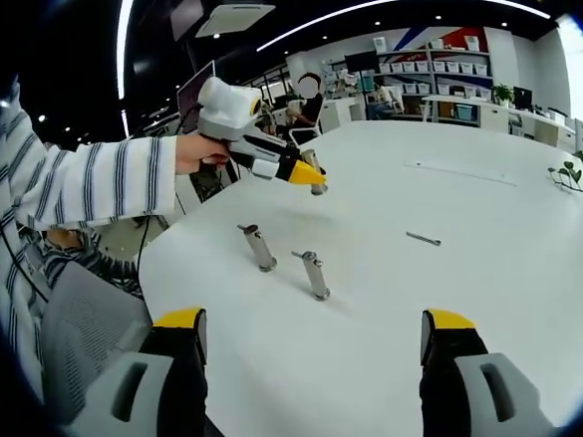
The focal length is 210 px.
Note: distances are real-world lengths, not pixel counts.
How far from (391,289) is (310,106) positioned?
2.296 meters

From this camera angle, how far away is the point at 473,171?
330 mm

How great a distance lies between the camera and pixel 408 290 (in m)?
0.188

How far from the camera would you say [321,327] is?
0.187 metres

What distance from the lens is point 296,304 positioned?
219mm

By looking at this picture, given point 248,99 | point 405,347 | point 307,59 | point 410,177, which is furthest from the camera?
point 307,59

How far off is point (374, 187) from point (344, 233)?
14.4 centimetres

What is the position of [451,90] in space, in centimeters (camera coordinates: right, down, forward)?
(350.1, -288.9, 298.6)

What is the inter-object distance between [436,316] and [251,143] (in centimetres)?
25.9

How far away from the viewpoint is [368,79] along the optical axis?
10.210 feet

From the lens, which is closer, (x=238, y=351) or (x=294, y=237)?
(x=238, y=351)

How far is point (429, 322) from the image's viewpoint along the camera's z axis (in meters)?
0.063

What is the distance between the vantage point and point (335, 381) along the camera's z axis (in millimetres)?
135

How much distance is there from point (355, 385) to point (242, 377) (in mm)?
104

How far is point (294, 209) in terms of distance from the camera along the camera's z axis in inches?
15.40

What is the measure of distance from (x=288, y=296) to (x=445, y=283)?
17.9cm

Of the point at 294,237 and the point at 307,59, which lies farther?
the point at 307,59

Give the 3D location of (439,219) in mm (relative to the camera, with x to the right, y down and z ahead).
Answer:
(218, 1, 256)

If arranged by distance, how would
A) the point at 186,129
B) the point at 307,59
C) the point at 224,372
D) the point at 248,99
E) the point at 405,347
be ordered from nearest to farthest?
the point at 405,347 → the point at 224,372 → the point at 248,99 → the point at 186,129 → the point at 307,59

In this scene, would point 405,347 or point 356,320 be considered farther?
point 356,320

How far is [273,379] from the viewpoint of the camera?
149 mm

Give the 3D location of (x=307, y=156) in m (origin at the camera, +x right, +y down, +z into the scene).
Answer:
(0.020, -0.081, 0.268)

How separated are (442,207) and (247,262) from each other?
31.8 centimetres
